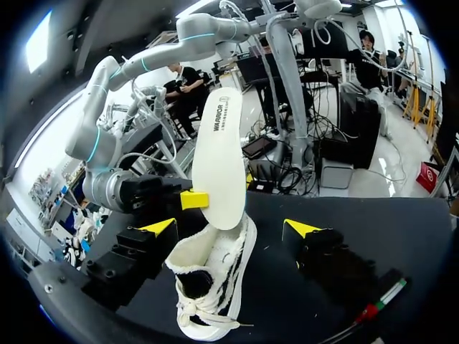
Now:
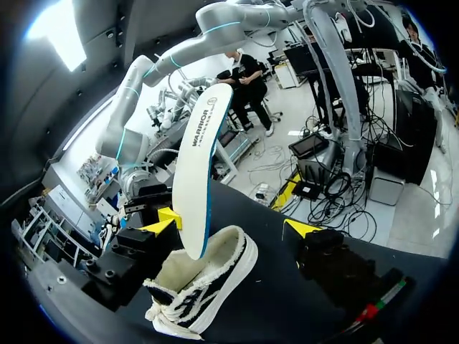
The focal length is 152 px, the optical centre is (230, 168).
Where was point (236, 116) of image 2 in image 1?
[181, 126]
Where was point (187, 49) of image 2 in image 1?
[160, 53]
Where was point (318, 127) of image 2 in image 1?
[265, 130]
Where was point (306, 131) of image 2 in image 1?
[252, 135]
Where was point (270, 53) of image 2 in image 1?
[215, 63]
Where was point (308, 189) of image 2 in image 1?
[262, 186]
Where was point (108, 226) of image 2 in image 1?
[70, 250]
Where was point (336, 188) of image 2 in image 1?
[287, 181]
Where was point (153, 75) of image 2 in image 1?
[119, 78]
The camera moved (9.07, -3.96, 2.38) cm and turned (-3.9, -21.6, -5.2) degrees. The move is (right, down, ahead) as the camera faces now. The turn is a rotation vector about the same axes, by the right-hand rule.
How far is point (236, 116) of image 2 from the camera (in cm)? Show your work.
In image 1: (181, 126)
Lens distortion: small
With the camera's turn undone = (181, 126) rotated by (3.9, 21.6, 5.2) degrees = (244, 115)
Shift in x = 244 - 236 = 8 px, too small to triangulate
Depth by eye ≈ 268.9 cm
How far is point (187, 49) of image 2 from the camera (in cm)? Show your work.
In image 1: (160, 53)
Lens distortion: too large to triangulate
Depth by eye ≈ 37.7 cm
